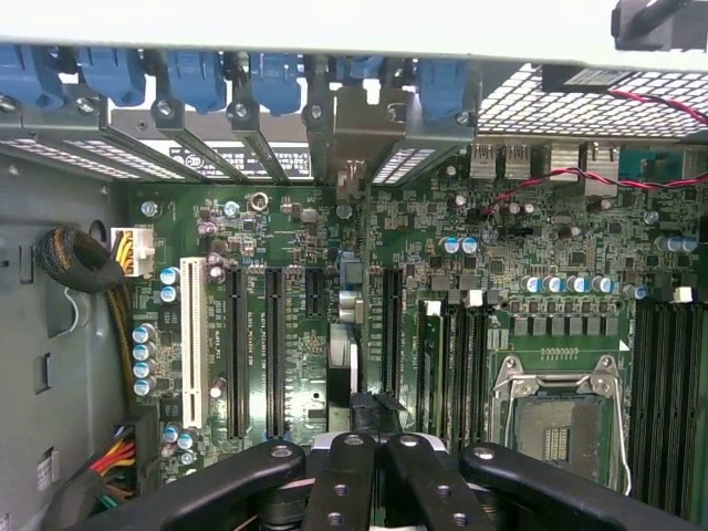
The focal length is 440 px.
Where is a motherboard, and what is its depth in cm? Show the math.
Position in the image: (490, 318)
Edge pixels: (134, 313), (636, 323)
Size in the image = √((636 − 134)² + (323 − 313)²) = 502 px
Real size ≈ 27.4 cm
Distance from the camera = focal length × real size / size in the image = 440 × 27.4 / 502 = 24.0 cm
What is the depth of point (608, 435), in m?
0.24
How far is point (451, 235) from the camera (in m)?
0.23
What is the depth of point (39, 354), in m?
0.17
